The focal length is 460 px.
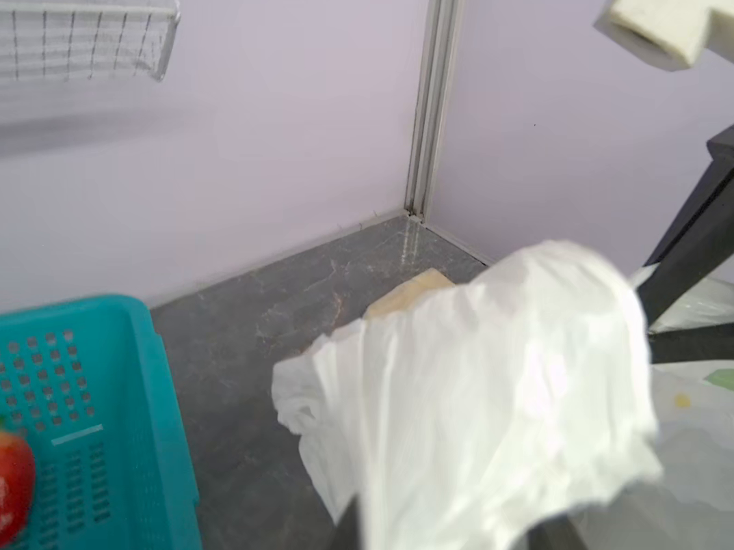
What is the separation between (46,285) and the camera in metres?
0.513

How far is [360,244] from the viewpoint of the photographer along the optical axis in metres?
0.699

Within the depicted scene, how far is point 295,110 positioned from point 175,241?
0.678ft

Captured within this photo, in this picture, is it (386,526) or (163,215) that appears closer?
(386,526)

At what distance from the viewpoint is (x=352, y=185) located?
72.5cm

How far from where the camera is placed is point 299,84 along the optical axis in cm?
59.0

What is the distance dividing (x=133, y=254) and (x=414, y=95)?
17.62 inches

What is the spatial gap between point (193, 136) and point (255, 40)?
0.398 ft

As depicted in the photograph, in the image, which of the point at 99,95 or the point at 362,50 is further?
the point at 362,50

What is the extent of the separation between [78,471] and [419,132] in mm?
594

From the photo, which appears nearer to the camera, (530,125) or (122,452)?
(122,452)

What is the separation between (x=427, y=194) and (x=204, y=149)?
38.9cm

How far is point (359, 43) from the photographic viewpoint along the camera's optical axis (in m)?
0.619

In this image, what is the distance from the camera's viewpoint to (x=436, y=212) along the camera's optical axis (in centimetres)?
81.6

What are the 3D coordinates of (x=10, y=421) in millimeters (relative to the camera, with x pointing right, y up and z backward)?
(-262, -102, -404)

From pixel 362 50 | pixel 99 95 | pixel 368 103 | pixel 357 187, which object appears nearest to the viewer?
pixel 99 95

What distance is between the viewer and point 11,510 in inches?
14.27

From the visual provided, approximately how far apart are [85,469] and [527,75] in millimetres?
628

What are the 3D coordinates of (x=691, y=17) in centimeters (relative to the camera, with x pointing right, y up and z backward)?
(9.1, 6.7, -11.3)

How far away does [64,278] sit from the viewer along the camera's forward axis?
521 millimetres

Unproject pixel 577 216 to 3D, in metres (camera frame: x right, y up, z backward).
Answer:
(0.302, 0.078, -0.614)

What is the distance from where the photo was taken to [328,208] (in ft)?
2.345

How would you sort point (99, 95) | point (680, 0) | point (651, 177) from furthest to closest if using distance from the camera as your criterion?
point (651, 177) > point (99, 95) > point (680, 0)
